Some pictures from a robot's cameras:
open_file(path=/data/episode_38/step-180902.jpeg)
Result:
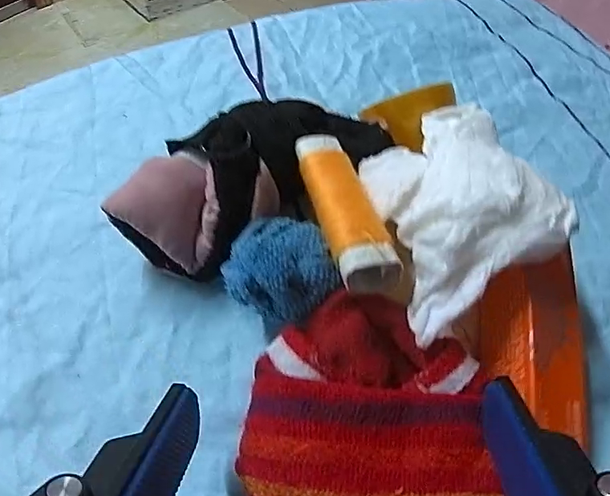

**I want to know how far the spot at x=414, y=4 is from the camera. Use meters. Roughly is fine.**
0.29 m

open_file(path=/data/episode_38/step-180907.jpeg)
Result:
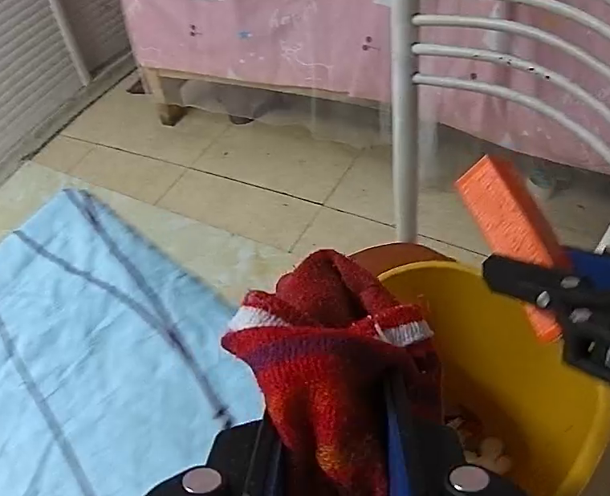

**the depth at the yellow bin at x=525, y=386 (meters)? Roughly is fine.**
0.43 m

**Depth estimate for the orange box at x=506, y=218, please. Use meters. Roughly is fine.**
0.21 m

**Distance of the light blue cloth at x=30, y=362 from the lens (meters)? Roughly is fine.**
0.25 m

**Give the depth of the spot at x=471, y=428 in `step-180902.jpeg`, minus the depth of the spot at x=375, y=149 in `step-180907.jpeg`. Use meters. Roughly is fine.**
-1.40 m

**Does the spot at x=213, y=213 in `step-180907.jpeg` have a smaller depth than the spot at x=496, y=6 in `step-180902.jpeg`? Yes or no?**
no

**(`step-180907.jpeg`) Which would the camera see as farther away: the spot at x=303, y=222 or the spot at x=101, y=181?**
the spot at x=101, y=181

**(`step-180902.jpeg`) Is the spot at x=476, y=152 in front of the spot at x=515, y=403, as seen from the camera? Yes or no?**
no

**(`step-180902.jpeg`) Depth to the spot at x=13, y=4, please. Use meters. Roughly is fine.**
1.79 m

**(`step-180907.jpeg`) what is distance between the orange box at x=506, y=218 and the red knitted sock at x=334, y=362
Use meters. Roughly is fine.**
0.14 m

